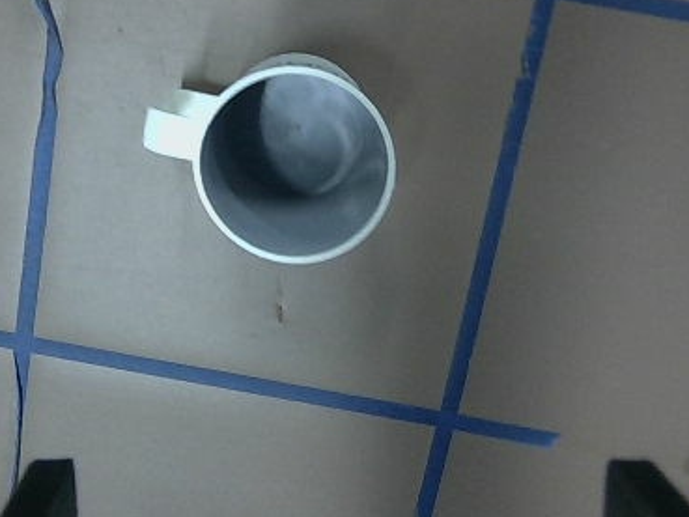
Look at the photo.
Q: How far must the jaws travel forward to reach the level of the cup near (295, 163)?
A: 0.301 meters forward.
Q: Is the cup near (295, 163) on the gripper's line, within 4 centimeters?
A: Yes.
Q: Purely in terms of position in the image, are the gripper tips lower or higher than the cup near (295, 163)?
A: Lower.
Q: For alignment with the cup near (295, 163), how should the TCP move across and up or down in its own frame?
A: 0.001 meters right; 0.027 meters up.
